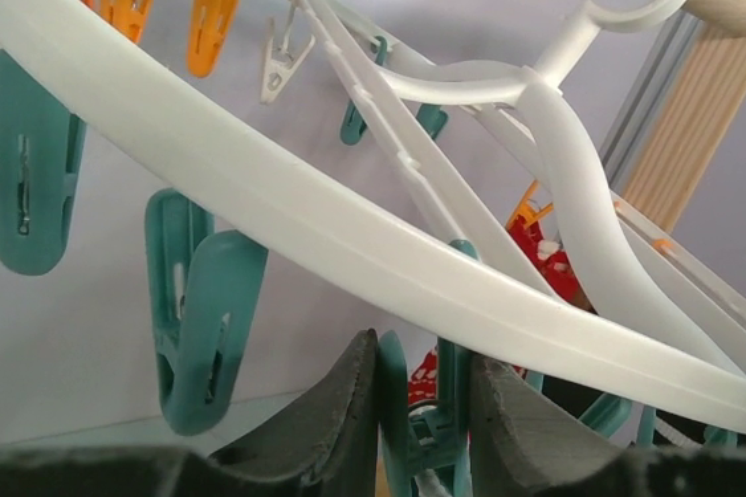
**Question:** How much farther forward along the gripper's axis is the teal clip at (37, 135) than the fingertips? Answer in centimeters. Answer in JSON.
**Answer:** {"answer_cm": 1.8}

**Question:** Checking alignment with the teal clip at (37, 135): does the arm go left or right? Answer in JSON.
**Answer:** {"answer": "left"}

